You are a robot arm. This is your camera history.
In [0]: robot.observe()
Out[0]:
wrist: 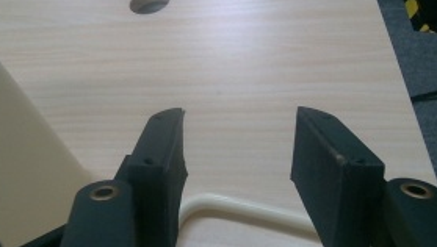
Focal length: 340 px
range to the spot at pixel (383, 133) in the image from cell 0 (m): 0.263
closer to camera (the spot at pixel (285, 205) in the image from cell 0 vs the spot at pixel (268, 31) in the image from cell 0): spot at pixel (285, 205) in the image from cell 0
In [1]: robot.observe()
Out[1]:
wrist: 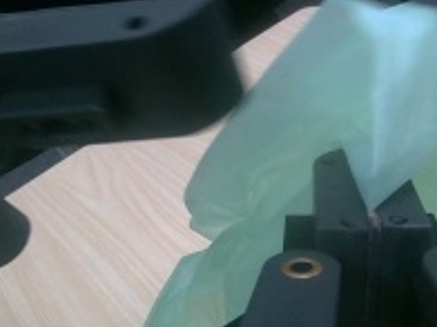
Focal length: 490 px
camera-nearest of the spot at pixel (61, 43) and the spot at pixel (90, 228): spot at pixel (61, 43)
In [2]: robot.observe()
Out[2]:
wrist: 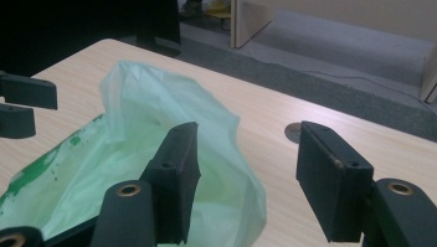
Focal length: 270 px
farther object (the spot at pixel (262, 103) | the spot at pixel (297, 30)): spot at pixel (297, 30)
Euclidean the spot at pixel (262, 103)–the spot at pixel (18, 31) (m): 1.090
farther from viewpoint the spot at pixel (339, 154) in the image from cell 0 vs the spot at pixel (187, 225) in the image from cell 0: spot at pixel (187, 225) in the image from cell 0
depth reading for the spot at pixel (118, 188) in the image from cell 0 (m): 0.069
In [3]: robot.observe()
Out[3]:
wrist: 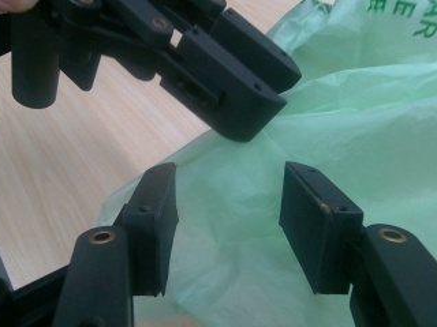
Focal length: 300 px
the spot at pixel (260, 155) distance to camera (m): 0.141
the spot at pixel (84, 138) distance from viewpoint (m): 0.332
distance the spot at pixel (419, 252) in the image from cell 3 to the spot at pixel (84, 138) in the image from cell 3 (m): 0.336
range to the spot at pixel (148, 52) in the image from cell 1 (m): 0.065
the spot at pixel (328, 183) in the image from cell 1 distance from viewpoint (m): 0.093
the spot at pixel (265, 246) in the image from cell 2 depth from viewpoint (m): 0.312
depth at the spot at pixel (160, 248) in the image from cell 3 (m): 0.072
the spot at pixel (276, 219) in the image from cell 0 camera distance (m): 0.236
